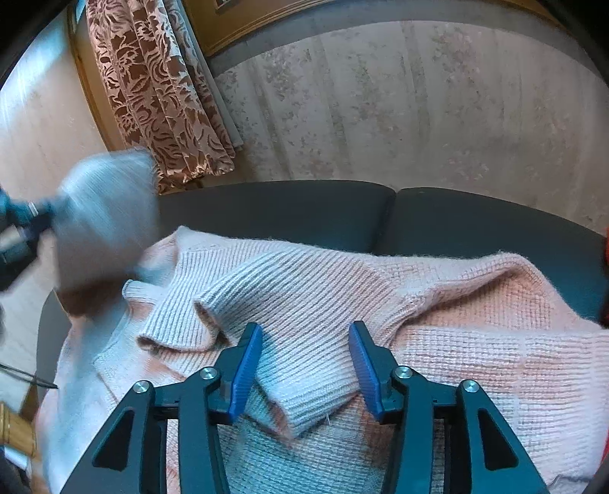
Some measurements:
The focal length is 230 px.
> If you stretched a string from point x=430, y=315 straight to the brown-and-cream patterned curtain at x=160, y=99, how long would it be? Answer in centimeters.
Around 65.4cm.
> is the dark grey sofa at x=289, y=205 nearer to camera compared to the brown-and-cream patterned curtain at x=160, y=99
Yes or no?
Yes.
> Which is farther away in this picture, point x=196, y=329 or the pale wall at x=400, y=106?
The pale wall at x=400, y=106.
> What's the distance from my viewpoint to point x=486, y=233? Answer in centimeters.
Around 16.2cm.
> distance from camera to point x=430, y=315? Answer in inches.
Around 4.4in.
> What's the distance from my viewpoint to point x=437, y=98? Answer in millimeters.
Around 284mm.
